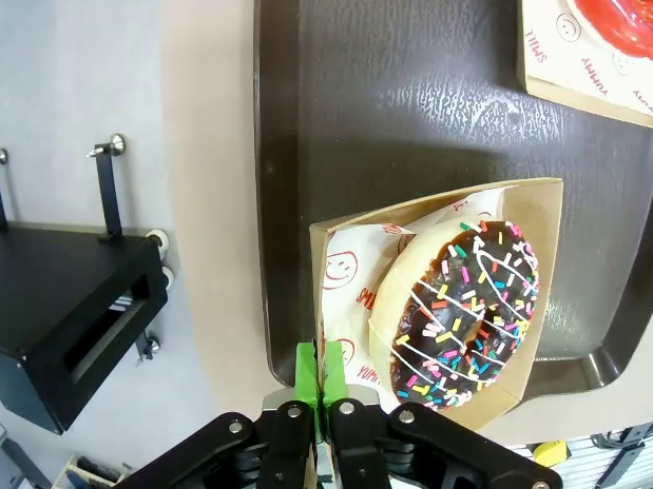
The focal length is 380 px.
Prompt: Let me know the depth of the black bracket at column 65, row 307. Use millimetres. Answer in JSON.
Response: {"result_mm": 772}

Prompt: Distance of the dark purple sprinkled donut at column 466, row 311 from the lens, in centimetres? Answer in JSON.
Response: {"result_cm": 15.7}

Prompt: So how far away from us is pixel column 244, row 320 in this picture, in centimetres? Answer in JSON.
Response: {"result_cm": 27.5}

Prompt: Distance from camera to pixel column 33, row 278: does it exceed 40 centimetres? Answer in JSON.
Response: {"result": true}

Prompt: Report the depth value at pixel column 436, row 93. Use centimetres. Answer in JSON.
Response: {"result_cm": 19.5}

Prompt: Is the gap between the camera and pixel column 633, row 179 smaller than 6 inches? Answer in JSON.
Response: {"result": false}

